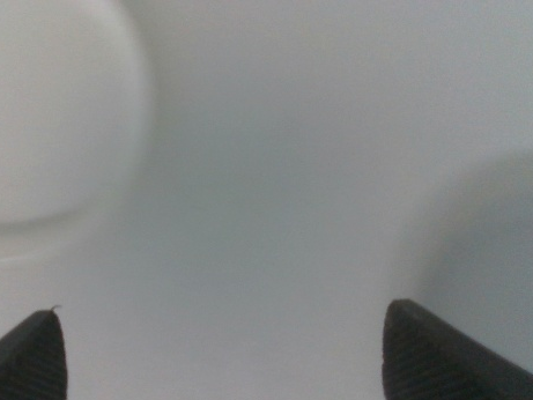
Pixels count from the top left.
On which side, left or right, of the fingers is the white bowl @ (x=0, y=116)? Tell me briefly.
The white bowl @ (x=0, y=116) is positioned to the gripper's left.
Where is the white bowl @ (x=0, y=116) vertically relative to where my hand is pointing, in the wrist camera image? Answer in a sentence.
The gripper's vertical error to the white bowl @ (x=0, y=116), expressed in its own frame, is 0.8 cm up.
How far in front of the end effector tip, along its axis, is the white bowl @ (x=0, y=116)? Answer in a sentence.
Along the gripper's pointing direction, the white bowl @ (x=0, y=116) lies ahead of the fingertips by 20.5 cm.
